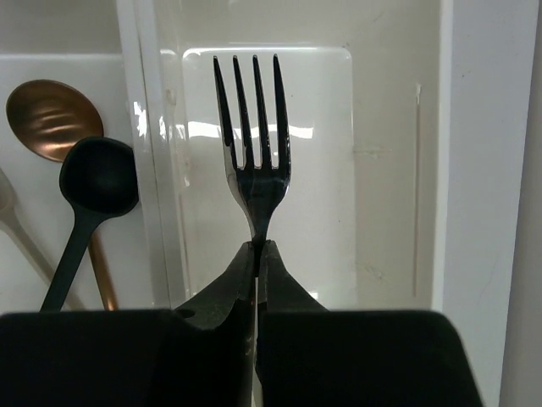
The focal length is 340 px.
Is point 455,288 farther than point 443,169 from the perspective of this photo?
Yes

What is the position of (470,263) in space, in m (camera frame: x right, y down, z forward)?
(0.176, 0.051, 0.295)

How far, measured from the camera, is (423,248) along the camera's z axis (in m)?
0.186

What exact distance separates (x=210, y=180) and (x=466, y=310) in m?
0.257

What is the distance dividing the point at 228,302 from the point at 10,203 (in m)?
0.199

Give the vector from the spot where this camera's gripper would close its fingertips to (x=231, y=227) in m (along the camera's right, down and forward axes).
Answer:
(-0.025, -0.003, 0.094)

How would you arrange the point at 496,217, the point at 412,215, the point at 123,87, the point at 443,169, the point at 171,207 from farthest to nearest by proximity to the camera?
the point at 496,217 → the point at 123,87 → the point at 412,215 → the point at 443,169 → the point at 171,207

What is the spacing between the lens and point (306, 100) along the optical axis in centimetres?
24.1

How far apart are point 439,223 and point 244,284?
12.7 cm

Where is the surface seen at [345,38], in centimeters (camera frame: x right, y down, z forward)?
(4.9, -11.2, 22.2)

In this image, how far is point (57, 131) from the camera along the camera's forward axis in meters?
0.192

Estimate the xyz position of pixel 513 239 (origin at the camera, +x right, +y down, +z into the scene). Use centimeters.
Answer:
(21.9, 3.1, 30.1)

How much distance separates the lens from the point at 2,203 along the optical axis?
20.2 cm

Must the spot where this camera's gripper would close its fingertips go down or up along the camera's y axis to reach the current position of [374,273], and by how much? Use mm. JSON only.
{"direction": "down", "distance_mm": 30}

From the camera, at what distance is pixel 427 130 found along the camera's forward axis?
0.175 metres

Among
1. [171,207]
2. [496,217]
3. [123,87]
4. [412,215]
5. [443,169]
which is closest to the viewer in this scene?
[171,207]

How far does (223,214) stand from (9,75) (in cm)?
15.5

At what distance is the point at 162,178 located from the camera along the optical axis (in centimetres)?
14.3

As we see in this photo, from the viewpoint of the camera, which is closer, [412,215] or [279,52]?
[412,215]

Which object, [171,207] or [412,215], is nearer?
[171,207]

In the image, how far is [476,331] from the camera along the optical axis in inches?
12.17

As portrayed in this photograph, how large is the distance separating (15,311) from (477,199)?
366 millimetres

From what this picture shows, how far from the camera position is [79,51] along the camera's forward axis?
20.4 centimetres

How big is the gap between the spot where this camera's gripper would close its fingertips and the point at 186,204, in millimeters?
101

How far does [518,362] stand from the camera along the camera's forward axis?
31.5 cm

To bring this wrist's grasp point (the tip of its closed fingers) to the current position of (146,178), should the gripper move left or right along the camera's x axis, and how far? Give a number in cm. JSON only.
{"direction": "left", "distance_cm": 4.8}

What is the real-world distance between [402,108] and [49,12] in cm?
21.0
